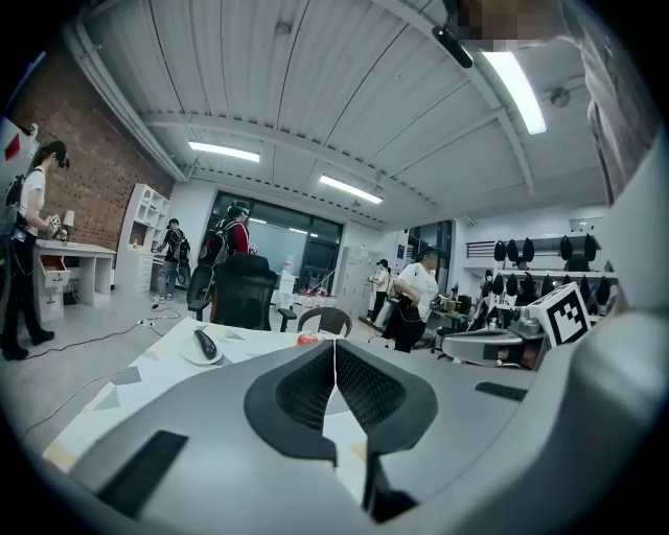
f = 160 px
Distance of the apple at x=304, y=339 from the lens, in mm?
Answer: approx. 502 millimeters
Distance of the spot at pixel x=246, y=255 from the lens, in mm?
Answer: approx. 1206 millimeters
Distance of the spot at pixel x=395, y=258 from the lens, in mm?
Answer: approx. 4964 millimeters
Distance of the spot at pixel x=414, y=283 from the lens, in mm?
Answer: approx. 1664 millimeters
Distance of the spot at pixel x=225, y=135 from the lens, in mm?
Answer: approx. 1825 millimeters
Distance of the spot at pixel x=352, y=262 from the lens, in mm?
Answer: approx. 3956 millimeters
